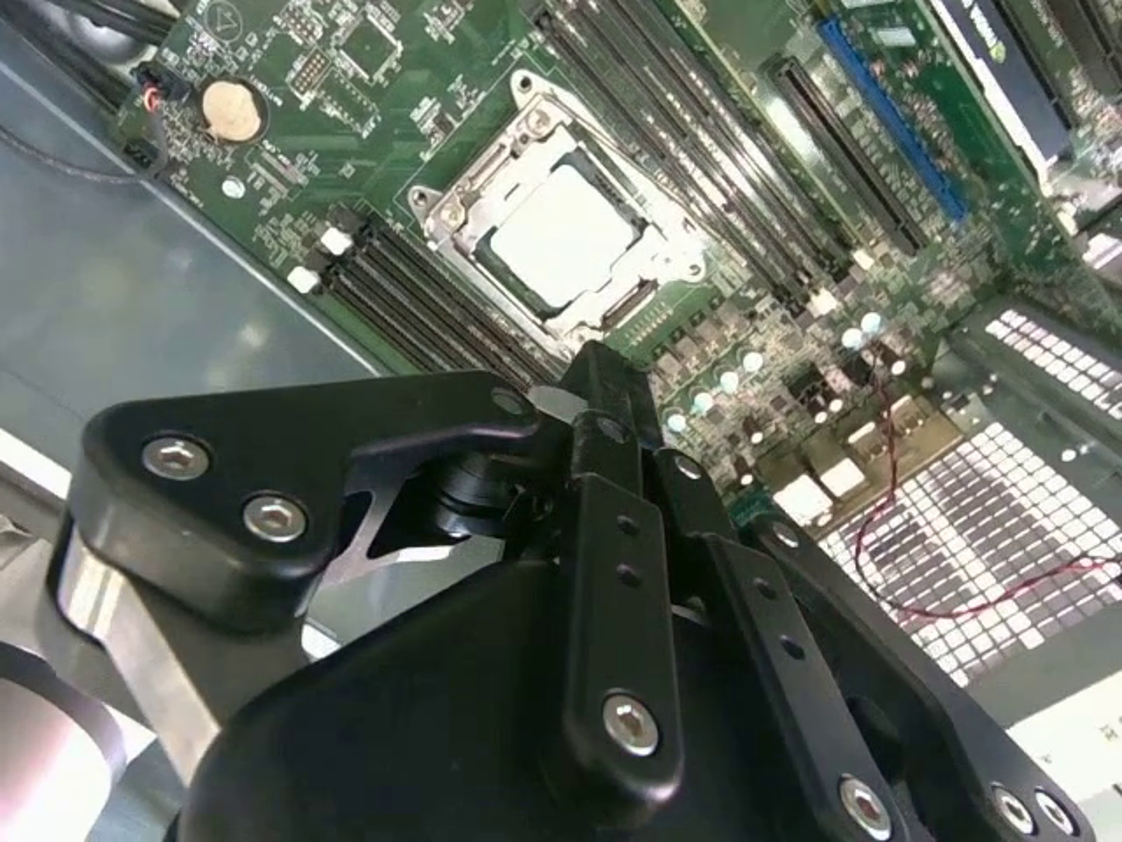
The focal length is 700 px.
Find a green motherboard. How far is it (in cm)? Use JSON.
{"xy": [765, 193], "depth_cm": 26.5}
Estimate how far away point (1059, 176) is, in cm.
26.6
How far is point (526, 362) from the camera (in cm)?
29.7
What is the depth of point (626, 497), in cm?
9.9
